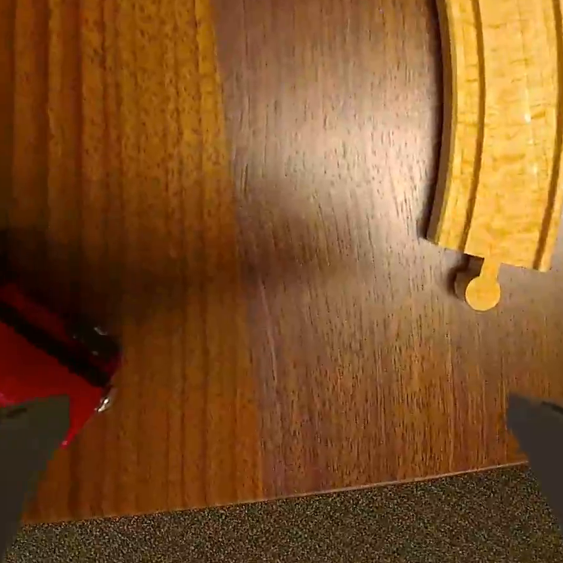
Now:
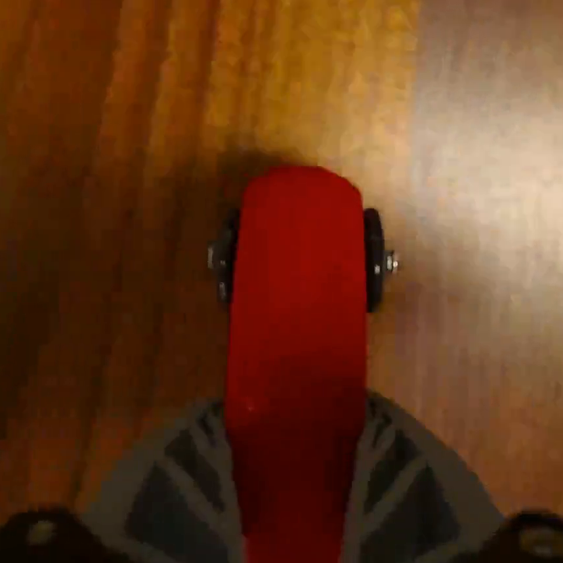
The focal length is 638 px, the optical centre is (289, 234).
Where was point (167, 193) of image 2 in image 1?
[68, 232]
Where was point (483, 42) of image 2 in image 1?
[269, 94]
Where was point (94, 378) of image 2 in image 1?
hidden
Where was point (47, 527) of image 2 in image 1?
on the gripper
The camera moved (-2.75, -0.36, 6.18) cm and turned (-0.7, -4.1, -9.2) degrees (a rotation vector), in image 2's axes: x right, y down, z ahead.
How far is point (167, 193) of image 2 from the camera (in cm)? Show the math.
In image 1: (68, 232)
Lens distortion: small
With the camera's turn undone = (68, 232) rotated by (0.7, 4.1, 9.2) degrees = (121, 193)
Parallax in x = 121 - 167 = -46 px
Pixels from centre = 121 - 289 = -168 px
Depth = (focal length · move right - pixels from centre · move ahead) / parallax = (638 · (-2.75) - (-168) · 6.18) / (-46) = (-1754.5 - (-1038.24)) / (-46) = -716.26 / (-46) = 15.6 cm
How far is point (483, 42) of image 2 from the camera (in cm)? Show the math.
In image 1: (269, 94)
Lens distortion: small
With the camera's turn undone = (269, 94) rotated by (0.7, 4.1, 9.2) degrees = (338, 88)
Parallax in x = 338 - 483 = -145 px
Pixels from centre = 338 - 289 = 49 px
Depth = (focal length · move right - pixels from centre · move ahead) / parallax = (638 · (-2.75) - 49 · 6.18) / (-145) = (-1754.5 - 302.82) / (-145) = -2057.32 / (-145) = 14.2 cm
